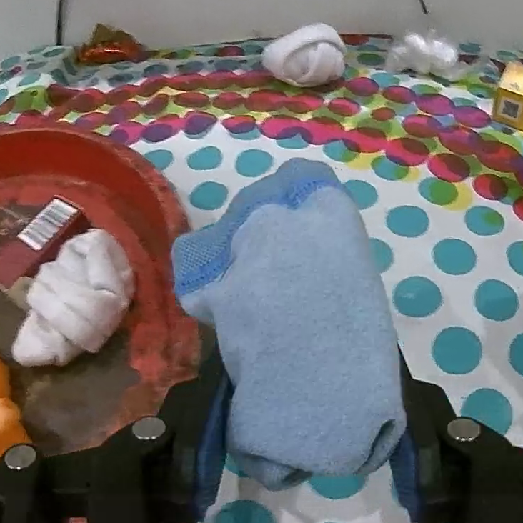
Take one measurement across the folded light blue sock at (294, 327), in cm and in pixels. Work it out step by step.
Physical size ≈ 4.1 cm
Endpoints: (220, 352), (388, 297)
Size in the image = √((388 - 220)² + (352 - 297)²) = 177 px
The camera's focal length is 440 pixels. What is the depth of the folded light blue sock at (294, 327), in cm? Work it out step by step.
Distance = focal length × physical size / size in the image = 440 × 4.1 / 177 = 10.2 cm
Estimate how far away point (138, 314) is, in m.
0.199
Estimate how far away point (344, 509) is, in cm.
14.0
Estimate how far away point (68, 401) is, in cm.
16.8
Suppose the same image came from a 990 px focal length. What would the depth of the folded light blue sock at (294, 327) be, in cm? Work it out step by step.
Distance = focal length × physical size / size in the image = 990 × 4.1 / 177 = 22.9 cm
